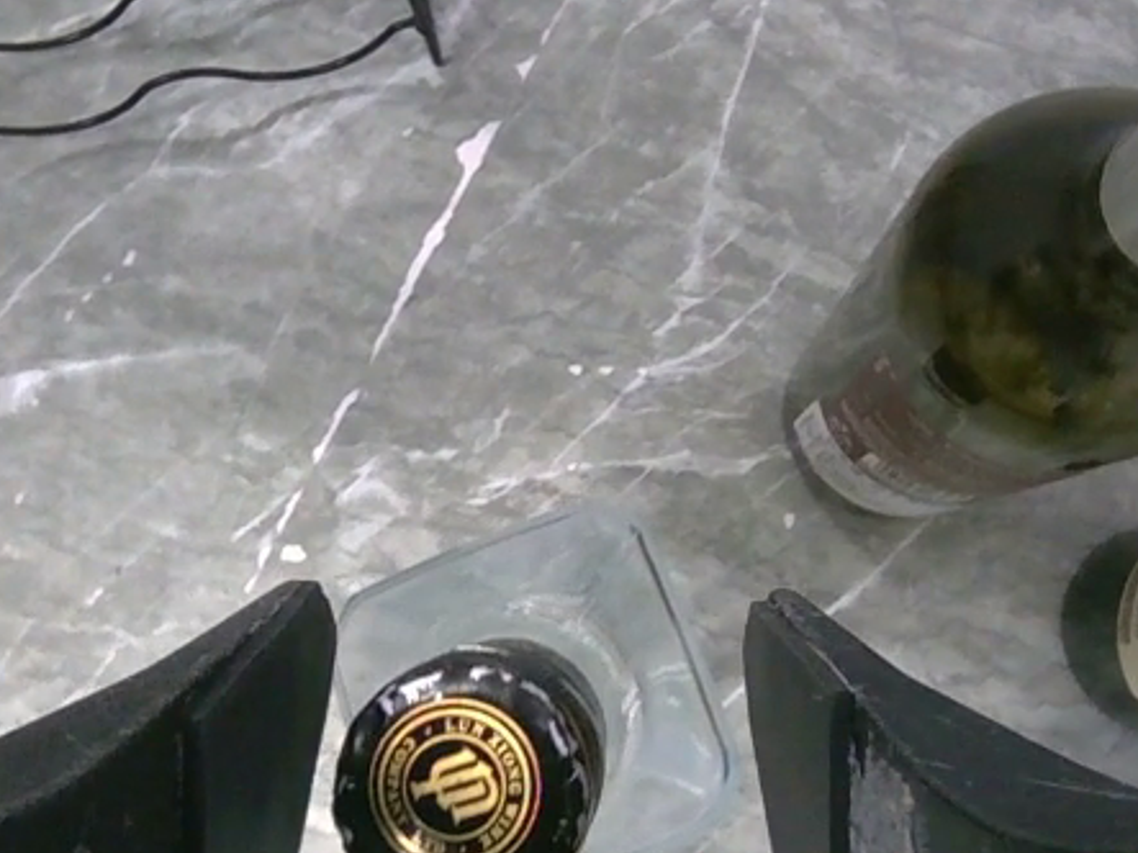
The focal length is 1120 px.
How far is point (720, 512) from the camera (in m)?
0.399
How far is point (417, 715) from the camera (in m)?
0.118
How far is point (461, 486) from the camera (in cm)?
40.4
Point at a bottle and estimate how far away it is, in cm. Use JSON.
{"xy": [1046, 327], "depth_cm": 19.9}
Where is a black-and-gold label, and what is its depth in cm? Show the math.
Pixel: (458, 787)
Opposite edges: (371, 787), (540, 787)
Size in pixels = 540 − 371 = 169 px
True size ≈ 1.8 cm
Depth = focal length × true size ÷ size in pixels = 1120 × 1.8 ÷ 169 = 11.9 cm
